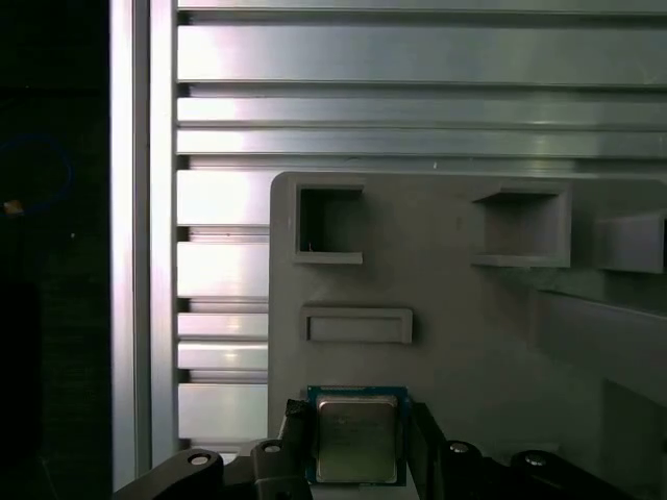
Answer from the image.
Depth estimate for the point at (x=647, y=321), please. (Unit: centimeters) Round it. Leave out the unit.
14
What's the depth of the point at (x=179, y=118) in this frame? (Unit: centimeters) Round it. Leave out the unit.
23
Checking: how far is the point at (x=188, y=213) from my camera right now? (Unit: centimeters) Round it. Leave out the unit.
23
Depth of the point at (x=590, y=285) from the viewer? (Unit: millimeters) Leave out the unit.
223
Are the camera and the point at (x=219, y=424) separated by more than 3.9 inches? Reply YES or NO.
YES
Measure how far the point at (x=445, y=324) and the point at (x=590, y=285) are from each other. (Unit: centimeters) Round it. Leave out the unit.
8
